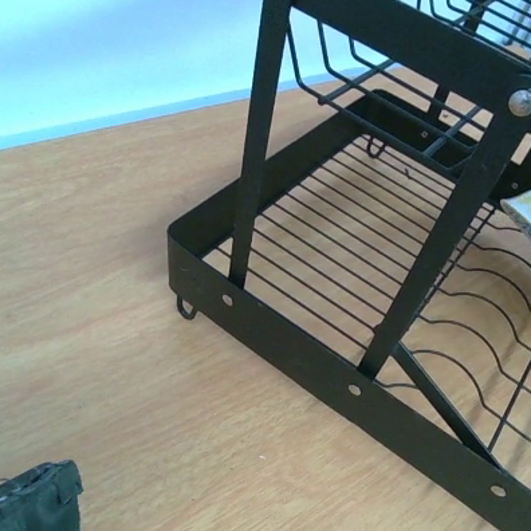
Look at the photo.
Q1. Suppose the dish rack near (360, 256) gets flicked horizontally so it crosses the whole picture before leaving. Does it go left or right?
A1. Left

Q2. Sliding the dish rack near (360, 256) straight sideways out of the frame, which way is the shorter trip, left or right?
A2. Right

